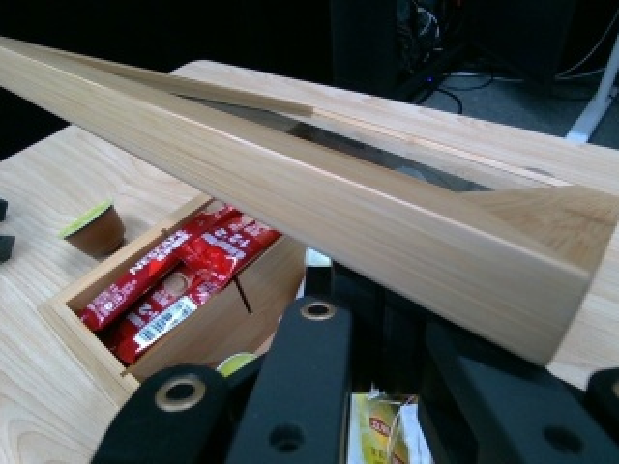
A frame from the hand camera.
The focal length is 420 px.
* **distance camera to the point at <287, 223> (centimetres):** 8
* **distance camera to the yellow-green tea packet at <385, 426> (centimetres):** 17
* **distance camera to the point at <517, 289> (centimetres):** 6
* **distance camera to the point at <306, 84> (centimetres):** 56
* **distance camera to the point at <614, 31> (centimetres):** 154
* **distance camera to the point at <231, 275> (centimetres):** 23
